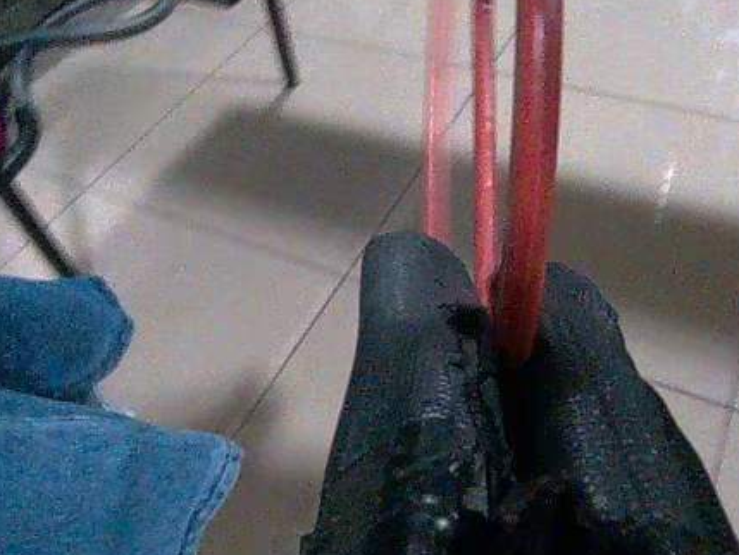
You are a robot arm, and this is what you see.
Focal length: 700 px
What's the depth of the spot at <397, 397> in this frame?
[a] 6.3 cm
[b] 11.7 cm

[a]

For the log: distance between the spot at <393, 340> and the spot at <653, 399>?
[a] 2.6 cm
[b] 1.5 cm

[a]

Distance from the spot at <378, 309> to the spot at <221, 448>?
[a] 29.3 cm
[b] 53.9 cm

[a]

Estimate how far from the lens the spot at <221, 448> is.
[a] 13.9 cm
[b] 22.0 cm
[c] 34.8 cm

[c]

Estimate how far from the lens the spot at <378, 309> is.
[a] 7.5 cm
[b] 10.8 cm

[a]

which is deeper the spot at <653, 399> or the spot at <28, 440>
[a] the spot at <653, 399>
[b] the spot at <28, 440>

[b]

